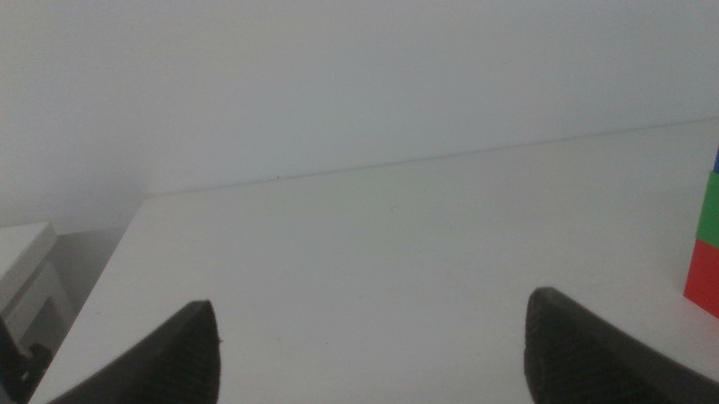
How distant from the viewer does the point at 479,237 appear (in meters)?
0.48

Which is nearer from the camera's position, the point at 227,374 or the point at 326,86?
the point at 227,374

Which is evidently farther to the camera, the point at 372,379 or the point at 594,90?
the point at 594,90

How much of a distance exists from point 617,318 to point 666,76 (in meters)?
0.42

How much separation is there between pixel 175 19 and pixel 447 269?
0.39 metres

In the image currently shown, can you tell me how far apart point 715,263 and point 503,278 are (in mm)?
144

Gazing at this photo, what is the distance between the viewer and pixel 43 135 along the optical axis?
0.59m

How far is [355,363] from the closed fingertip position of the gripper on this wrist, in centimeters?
25.0

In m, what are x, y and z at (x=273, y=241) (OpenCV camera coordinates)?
(-0.087, 0.041, 0.516)

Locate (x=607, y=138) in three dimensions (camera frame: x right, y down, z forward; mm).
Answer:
(317, -81, 654)

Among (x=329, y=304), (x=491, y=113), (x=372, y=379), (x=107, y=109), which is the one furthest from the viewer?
(x=491, y=113)

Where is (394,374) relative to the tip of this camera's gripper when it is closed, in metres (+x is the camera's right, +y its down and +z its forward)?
(0.020, 0.085, 0.222)

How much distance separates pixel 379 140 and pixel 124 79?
30.2 centimetres

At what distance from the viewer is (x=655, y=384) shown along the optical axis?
0.249 feet

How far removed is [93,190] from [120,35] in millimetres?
195

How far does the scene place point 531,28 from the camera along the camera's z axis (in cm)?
59.5

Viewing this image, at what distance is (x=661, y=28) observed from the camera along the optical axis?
2.004 feet

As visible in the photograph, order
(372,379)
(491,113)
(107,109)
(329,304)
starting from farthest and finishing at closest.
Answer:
(491,113)
(107,109)
(329,304)
(372,379)

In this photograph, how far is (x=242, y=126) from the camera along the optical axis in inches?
24.05

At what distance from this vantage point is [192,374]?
10.3cm

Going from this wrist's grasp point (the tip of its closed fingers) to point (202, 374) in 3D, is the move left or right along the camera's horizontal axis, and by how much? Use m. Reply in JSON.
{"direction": "left", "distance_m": 0.037}

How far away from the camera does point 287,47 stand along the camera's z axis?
575mm

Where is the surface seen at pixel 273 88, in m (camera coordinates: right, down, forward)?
(-0.100, -0.133, 0.594)

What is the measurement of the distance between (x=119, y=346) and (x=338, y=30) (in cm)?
38.7

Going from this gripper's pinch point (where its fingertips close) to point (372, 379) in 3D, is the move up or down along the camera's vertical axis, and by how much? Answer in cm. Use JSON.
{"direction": "down", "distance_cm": 8.8}

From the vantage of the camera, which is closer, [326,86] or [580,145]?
[326,86]

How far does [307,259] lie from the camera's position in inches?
18.86
